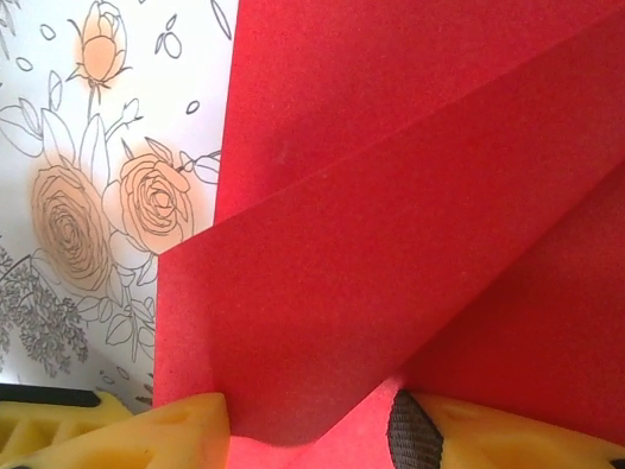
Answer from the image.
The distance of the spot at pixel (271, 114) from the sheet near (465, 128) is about 1.5 in.
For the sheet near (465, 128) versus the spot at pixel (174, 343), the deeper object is the spot at pixel (174, 343).
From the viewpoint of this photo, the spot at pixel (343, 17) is 2.9 in away.
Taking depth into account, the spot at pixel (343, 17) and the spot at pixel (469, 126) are 1.1 in apart.
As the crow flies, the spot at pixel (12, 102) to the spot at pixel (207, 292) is 4.0 in.
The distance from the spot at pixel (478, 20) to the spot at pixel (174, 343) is 2.9 in.
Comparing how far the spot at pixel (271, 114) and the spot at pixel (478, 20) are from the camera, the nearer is the spot at pixel (478, 20).
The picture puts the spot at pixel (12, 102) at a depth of 5.4 in.
